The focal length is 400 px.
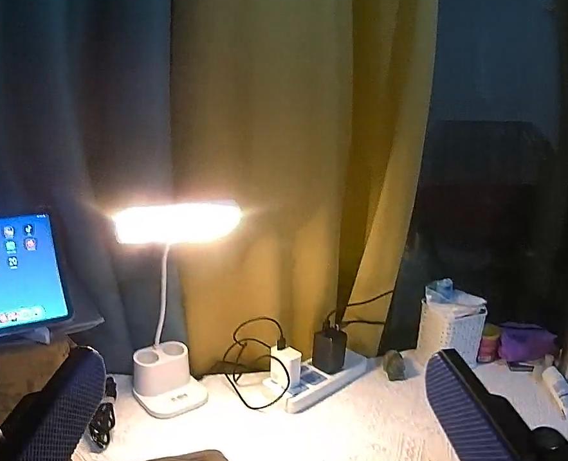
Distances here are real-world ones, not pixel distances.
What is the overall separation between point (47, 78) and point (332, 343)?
0.563m

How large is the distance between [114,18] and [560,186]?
1224 mm

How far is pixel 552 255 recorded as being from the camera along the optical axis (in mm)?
1042

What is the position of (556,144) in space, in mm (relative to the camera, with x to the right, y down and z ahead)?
(815, -260, 954)

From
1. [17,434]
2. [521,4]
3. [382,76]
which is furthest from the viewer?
[521,4]

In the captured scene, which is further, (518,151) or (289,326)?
(518,151)

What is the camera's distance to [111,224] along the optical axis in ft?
1.664

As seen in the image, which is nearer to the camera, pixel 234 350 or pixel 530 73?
pixel 234 350

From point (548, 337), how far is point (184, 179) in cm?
75.8

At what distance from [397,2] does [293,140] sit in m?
0.264

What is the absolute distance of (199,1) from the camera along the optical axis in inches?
17.87

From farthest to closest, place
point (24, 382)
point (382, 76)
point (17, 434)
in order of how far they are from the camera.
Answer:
1. point (382, 76)
2. point (24, 382)
3. point (17, 434)

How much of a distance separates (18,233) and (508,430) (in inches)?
23.27

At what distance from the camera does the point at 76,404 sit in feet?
0.279

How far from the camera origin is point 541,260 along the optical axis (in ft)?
3.378

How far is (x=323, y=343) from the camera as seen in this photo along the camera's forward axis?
614 millimetres

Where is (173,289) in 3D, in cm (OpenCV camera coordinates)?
(-16.4, 8.8, 56.6)

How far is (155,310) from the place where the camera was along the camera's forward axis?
567 mm

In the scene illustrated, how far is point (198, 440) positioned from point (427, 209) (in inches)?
26.52

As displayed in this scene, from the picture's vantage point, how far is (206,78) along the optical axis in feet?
1.589

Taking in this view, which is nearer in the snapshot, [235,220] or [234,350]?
[235,220]

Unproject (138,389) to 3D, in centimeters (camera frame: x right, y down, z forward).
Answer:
(-22.3, 24.5, 54.5)

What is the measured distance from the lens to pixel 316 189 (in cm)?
57.8
